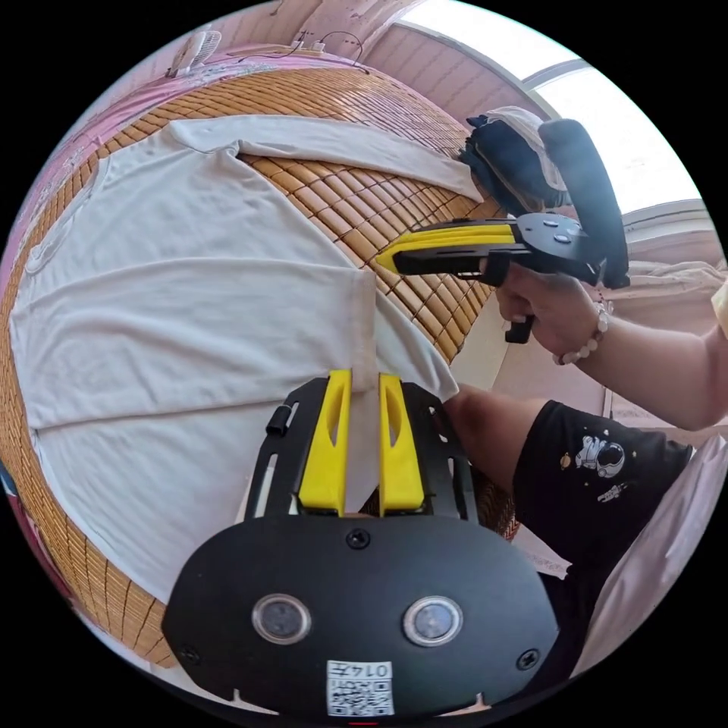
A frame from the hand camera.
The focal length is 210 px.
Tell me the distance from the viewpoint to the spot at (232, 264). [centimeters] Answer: 15.8 centimetres.
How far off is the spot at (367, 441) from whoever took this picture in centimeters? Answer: 20.7 centimetres.
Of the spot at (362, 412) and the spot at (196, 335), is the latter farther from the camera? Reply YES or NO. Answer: NO.
